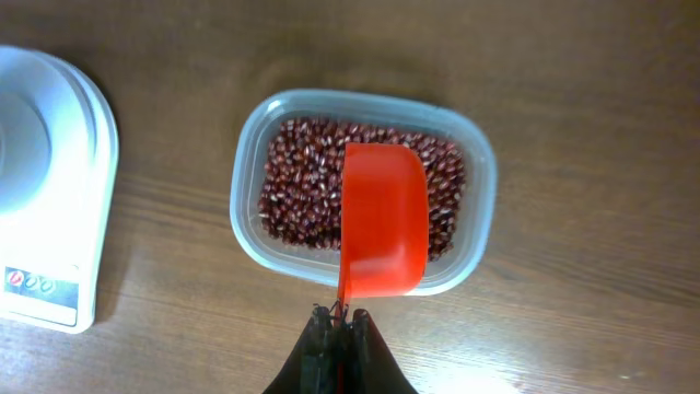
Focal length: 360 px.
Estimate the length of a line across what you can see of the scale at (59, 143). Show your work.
Real span ≈ 22.3 cm
Opposite edges: (59, 59), (59, 329)
Span in pixels = 329 − 59 = 270 px
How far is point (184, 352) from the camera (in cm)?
30.5
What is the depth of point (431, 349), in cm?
29.2
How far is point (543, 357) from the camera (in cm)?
28.6
